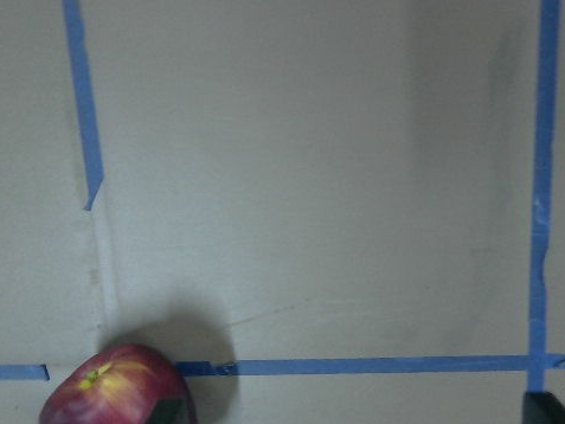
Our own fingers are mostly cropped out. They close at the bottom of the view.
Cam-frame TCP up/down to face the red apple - Down
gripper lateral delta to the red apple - Left by 12.1 centimetres
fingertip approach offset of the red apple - 10.9 centimetres
